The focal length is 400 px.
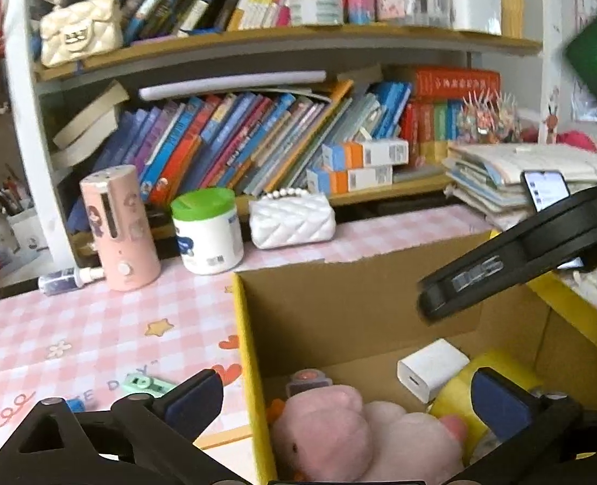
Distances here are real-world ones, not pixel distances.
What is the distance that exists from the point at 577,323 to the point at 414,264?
15.0 centimetres

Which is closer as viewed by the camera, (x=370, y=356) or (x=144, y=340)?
(x=370, y=356)

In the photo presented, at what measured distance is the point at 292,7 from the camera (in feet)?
1.851

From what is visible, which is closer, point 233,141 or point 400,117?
point 233,141

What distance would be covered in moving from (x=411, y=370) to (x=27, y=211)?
770 millimetres

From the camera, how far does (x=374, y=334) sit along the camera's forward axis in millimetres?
364

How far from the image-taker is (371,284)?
34.1 cm

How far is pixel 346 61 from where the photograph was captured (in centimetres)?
73.6

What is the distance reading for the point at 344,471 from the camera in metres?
0.178

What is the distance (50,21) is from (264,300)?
1.729ft

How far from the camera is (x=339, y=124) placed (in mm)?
710

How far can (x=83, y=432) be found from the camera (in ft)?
0.237

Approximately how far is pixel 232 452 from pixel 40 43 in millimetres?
612

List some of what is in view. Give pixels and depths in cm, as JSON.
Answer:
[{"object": "open cardboard box", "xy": [400, 276], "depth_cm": 34.5}, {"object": "pink plush toy", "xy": [347, 435], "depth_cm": 18.4}, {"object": "pink checked desk", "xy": [78, 330], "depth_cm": 46.9}]

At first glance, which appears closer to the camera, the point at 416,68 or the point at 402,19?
the point at 402,19

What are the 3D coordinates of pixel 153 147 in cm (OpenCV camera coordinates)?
(-24.7, -16.2, 64.2)

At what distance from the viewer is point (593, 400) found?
0.717 ft

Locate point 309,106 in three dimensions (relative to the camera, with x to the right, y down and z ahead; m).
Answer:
(0.016, -0.240, 0.689)
